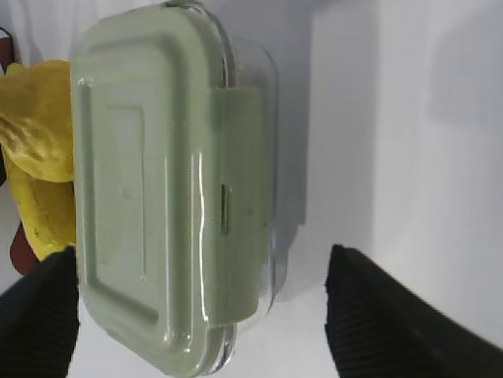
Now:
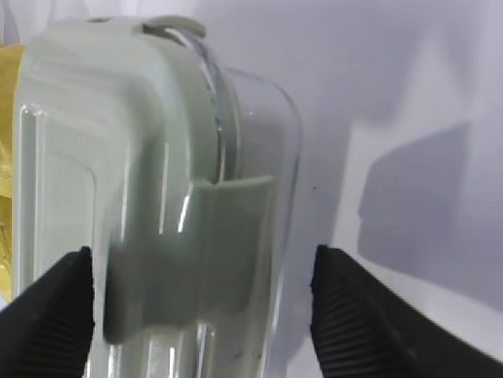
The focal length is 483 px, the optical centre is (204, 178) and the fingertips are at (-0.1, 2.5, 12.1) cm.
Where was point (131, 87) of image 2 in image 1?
[164, 39]
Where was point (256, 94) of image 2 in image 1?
[245, 54]
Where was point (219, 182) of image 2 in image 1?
[226, 87]
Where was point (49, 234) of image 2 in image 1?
[109, 166]
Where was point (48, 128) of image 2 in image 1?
[101, 91]
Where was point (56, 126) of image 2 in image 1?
[108, 86]
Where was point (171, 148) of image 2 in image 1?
[193, 72]
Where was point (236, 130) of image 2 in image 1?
[233, 58]
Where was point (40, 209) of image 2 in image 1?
[100, 152]
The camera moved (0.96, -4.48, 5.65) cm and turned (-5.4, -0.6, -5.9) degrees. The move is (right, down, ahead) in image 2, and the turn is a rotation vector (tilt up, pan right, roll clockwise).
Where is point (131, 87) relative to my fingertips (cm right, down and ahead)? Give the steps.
Same point in image 1: (164, 39)
Lens distortion: small
Corrected for the turn = (164, 39) rotated by (5.4, 0.6, 5.9) degrees = (185, -15)
Parallax in y = -15 − 87 = -102 px
Pixels from centre = -15 − 178 = -193 px
Depth = (focal length × move down − pixels from centre × move ahead) ÷ parallax = (483 × (-4.48) − (-193) × 5.65) ÷ (-102) = (-2163.84 − (-1090.45)) ÷ (-102) = -1073.39 ÷ (-102) = 10.5 cm
Right of the camera = (x − centre x) × depth ÷ focal length = (131 − 204) × 10.5 ÷ 483 = -1.6 cm
Down from the camera = (y − centre y) × depth ÷ focal length = (87 − 178) × 10.5 ÷ 483 = -2.0 cm
From the fingertips = (right, down, depth) − fingertips = (-1.6, -2.0, 10.5) − (-0.1, 2.5, 12.1) = (-1.5, -4.5, -1.6) cm
If I closed now, would that point be between the fingertips? no
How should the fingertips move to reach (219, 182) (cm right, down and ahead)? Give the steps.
Same point in image 1: (226, 87)
Lens distortion: small
Corrected for the turn = (226, 87) rotated by (5.4, 0.6, 5.9) degrees = (243, 42)
Parallax in y = 42 − 182 = -140 px
Pixels from centre = 42 − 178 = -136 px
Depth = (focal length × move down − pixels from centre × move ahead) ÷ parallax = (483 × (-4.48) − (-136) × 5.65) ÷ (-140) = (-2163.84 − (-768.4)) ÷ (-140) = -1395.44 ÷ (-140) = 10.0 cm
Right of the camera = (x − centre x) × depth ÷ focal length = (219 − 204) × 10.0 ÷ 483 = 0.3 cm
Down from the camera = (y − centre y) × depth ÷ focal length = (182 − 178) × 10.0 ÷ 483 = 0.1 cm
From the fingertips = (right, down, depth) − fingertips = (0.3, 0.1, 10.0) − (-0.1, 2.5, 12.1) = (0.4, -2.4, -2.1) cm
If I closed now, would that point be between the fingertips? no
